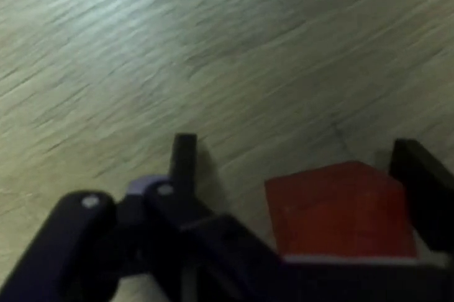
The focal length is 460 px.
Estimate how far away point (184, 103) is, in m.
0.18
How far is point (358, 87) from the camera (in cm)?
17.9
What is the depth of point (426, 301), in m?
0.09
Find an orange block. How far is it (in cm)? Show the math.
Pixel: (337, 204)
Opposite edges: (269, 210), (407, 210)
Size in pixels = 407 − 269 = 138 px
True size ≈ 4.4 cm
Distance from the camera = focal length × true size ÷ size in pixels = 460 × 4.4 ÷ 138 = 14.7 cm
